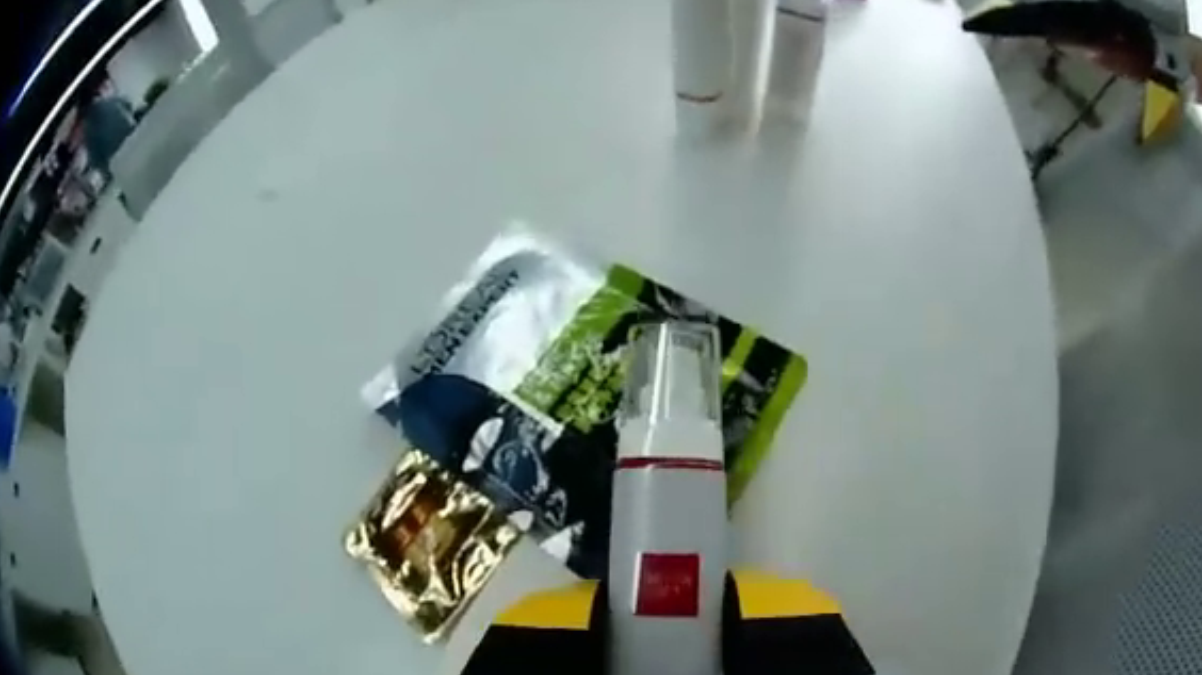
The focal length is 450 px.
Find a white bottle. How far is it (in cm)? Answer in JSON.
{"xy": [666, 567], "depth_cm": 10.2}
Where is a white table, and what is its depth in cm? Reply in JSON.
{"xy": [305, 290], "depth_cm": 21.4}
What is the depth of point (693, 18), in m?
0.162
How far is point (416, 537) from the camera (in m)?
0.156
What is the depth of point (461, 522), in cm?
15.8
